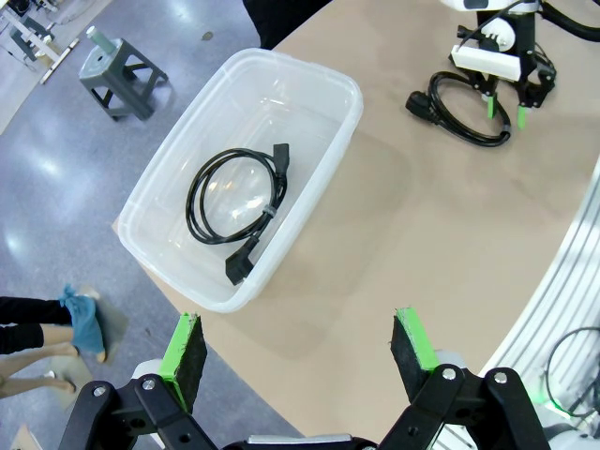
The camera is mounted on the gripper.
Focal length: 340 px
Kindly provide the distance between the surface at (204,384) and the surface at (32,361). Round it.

0.93 metres.

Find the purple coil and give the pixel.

Not found.

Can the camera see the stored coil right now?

Yes.

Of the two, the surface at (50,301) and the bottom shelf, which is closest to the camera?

Bottom shelf not visible.

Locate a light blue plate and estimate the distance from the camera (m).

Can't see any light blue plate.

